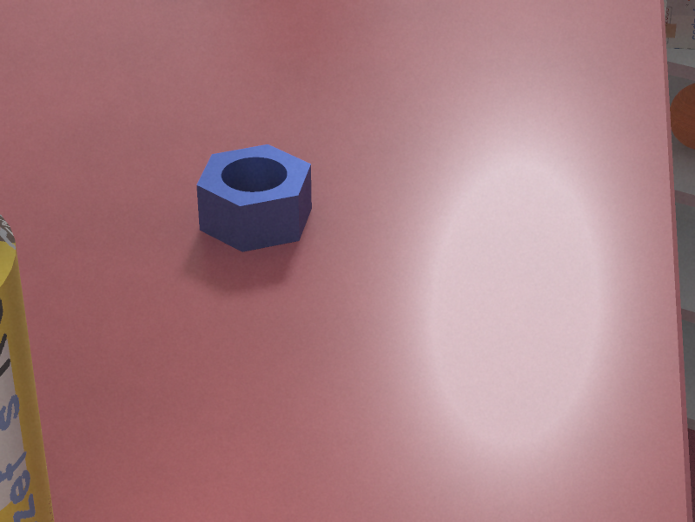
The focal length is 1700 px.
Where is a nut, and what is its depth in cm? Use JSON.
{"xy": [254, 197], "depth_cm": 62.2}
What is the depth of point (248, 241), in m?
0.627
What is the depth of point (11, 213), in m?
0.651
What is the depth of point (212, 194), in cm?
62.5
